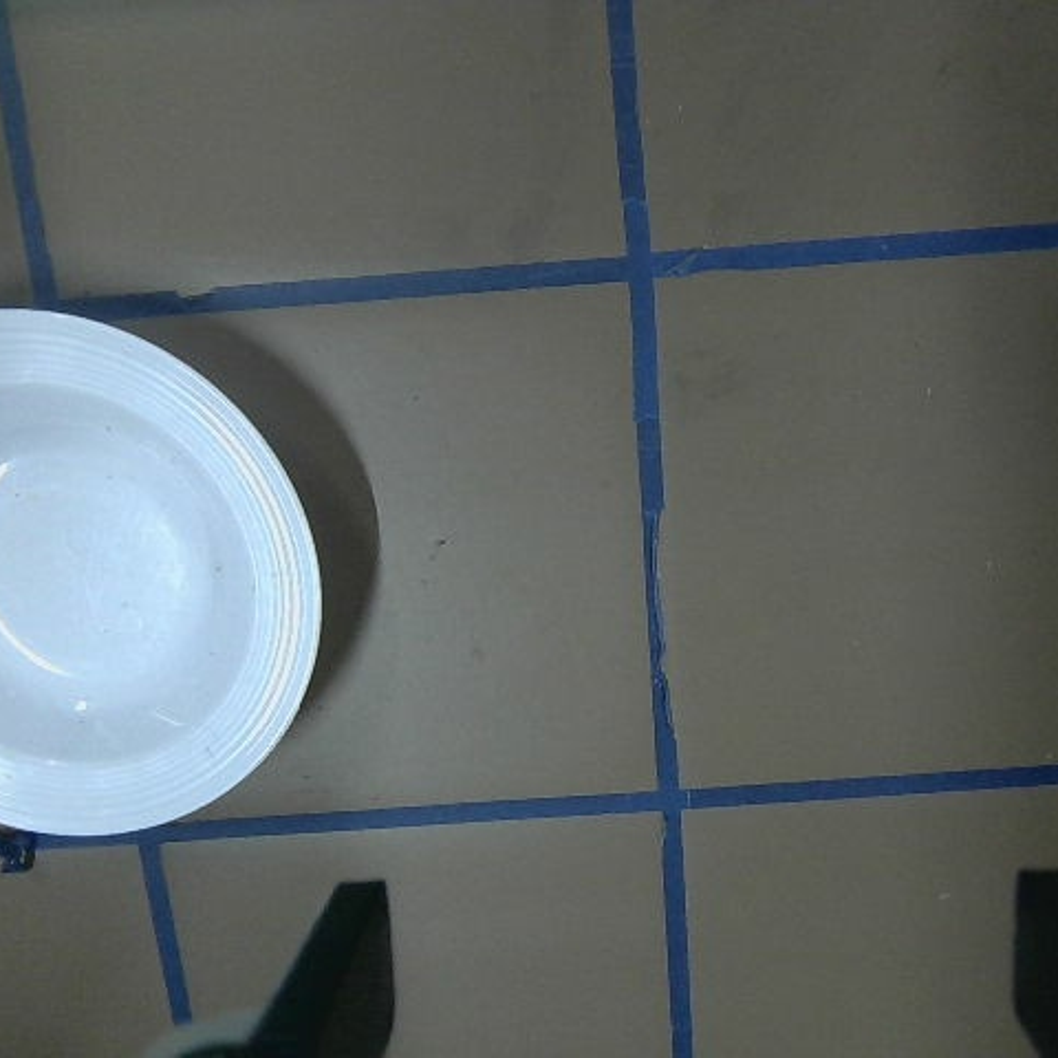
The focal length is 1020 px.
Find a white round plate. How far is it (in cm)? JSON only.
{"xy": [98, 602], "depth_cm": 44.0}
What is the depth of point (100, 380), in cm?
39.6
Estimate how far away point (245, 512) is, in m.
0.409
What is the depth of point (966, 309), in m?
0.420
